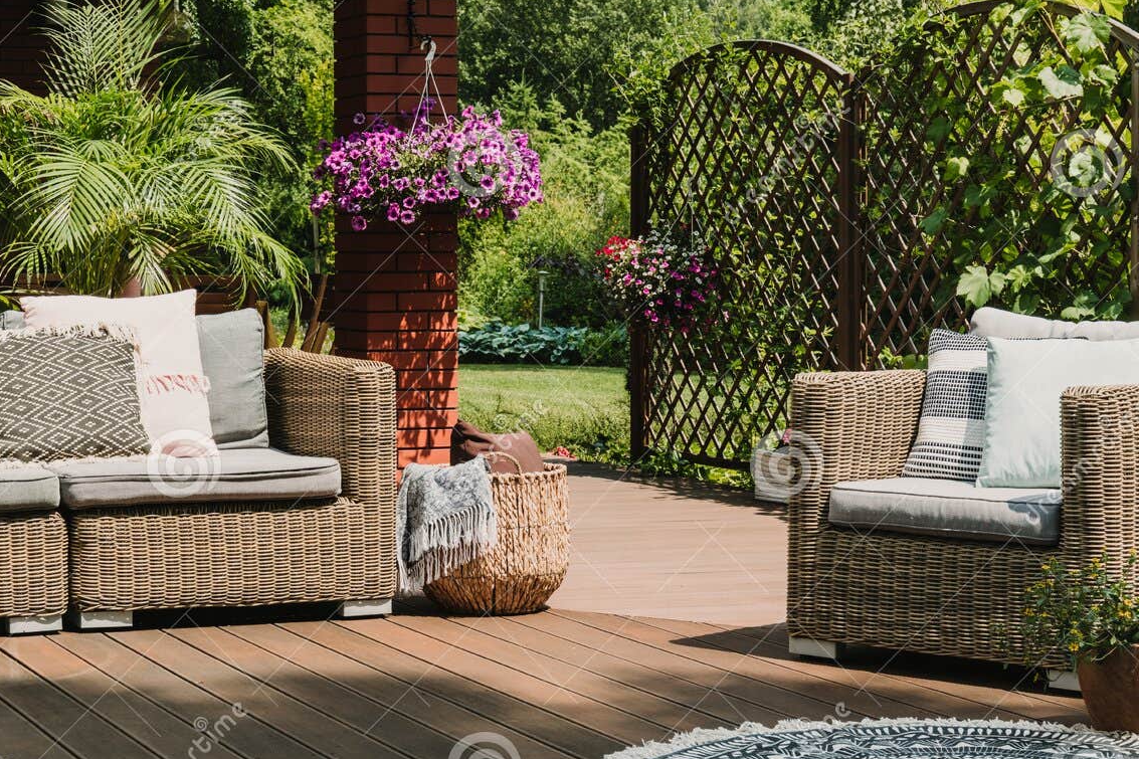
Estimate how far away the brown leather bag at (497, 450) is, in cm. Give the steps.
Opposite edges: (450, 442), (543, 459)
Actual span ≈ 25.8 cm
Apparent span = √((543 - 450)² + (459 - 442)²) = 95 px
Focal length ≈ 1840 px
Distance = focal length × actual span / apparent span = 1840 × 25.8 / 95 = 499.7 cm
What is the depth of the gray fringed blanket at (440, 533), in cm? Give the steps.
Opposite edges: (418, 464), (418, 593)
Actual span ≈ 34.8 cm
Apparent span = 593 - 464 = 129 px
Distance = focal length × actual span / apparent span = 1840 × 34.8 / 129 = 496.4 cm
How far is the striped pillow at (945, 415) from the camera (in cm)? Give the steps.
Opposite edges: (967, 333), (939, 479)
Actual span ≈ 37.0 cm
Apparent span = √((967 - 939)² + (479 - 333)²) = 149 px
Distance = focal length × actual span / apparent span = 1840 × 37.0 / 149 = 456.9 cm
